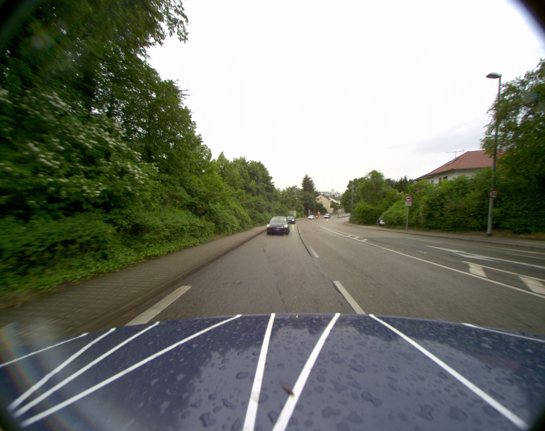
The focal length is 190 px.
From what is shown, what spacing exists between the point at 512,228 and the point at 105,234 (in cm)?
1973

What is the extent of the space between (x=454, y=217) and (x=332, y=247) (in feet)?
40.4

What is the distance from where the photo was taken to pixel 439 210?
16.8 meters

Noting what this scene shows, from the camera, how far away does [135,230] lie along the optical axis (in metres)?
6.82

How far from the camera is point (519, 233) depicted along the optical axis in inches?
446

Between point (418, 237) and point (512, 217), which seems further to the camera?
point (418, 237)

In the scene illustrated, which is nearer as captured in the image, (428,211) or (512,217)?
(512,217)

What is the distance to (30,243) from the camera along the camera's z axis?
3373 mm

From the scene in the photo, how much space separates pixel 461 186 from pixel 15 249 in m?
23.7

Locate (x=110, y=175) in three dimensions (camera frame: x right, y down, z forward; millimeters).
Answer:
(-4356, -1133, 5112)

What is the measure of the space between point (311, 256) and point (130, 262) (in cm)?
608

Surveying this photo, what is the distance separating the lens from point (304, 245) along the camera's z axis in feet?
35.2

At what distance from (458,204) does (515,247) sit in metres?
6.35

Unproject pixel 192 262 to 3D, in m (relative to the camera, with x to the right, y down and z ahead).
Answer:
(-2.64, 1.46, 6.20)

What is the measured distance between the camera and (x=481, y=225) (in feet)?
43.9

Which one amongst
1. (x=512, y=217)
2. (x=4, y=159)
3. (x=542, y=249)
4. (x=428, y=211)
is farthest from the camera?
(x=428, y=211)

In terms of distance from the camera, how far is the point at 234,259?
23.6 feet

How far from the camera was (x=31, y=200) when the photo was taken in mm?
3807

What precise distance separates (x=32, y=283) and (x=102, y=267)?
1.22 m

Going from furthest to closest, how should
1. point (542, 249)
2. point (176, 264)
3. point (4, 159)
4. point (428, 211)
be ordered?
point (428, 211) → point (542, 249) → point (176, 264) → point (4, 159)

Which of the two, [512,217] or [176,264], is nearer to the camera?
[176,264]

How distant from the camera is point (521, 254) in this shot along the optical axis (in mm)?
8172

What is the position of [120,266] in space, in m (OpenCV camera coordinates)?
(-4.03, 1.28, 5.03)
